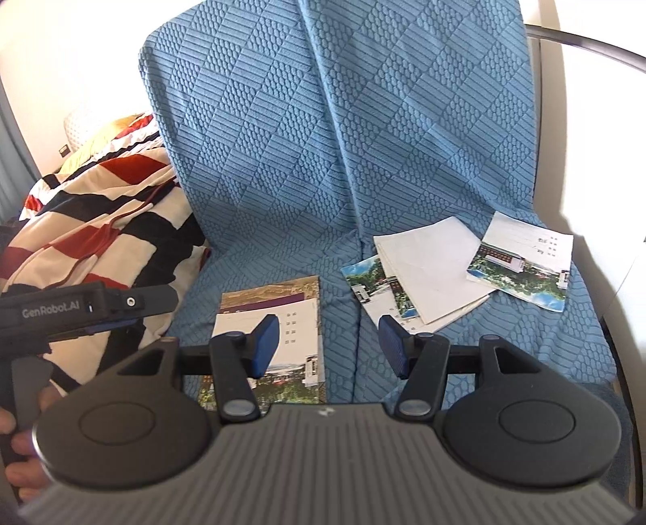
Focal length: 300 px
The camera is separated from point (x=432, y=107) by 16.2 inches.
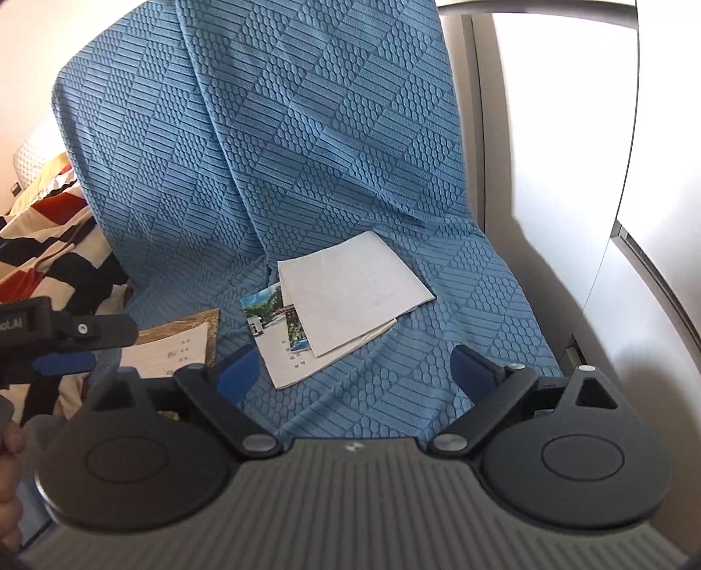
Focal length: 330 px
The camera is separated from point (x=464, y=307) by 15.5 inches.
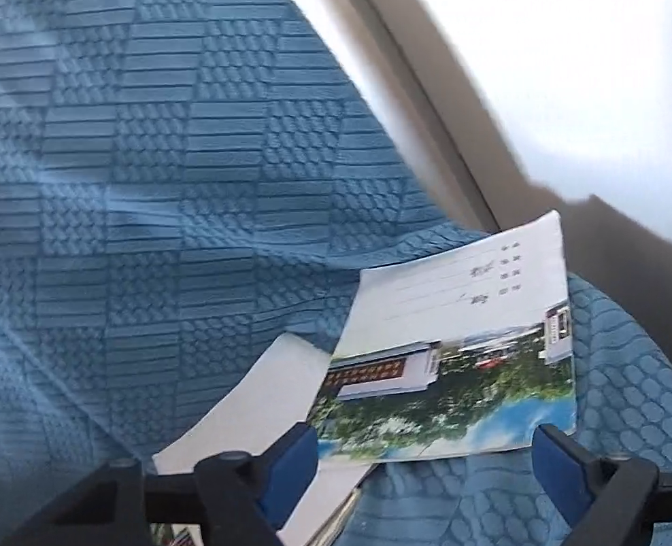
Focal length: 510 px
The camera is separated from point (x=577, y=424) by 8.2 inches.
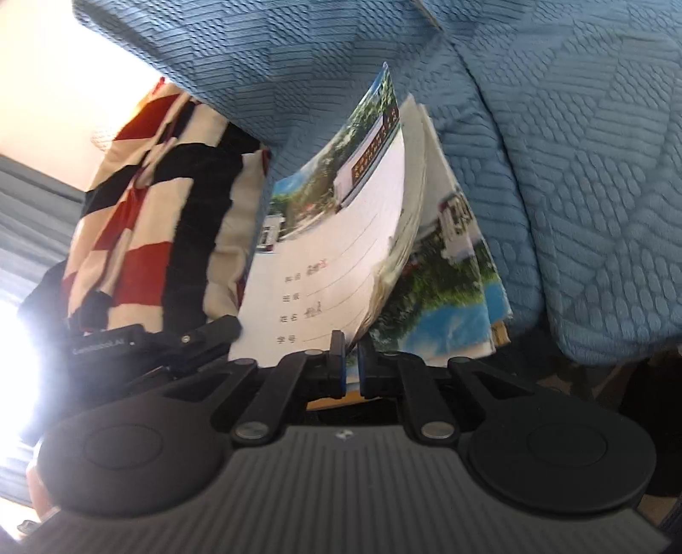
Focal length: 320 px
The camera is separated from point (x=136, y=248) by 14.5 inches.
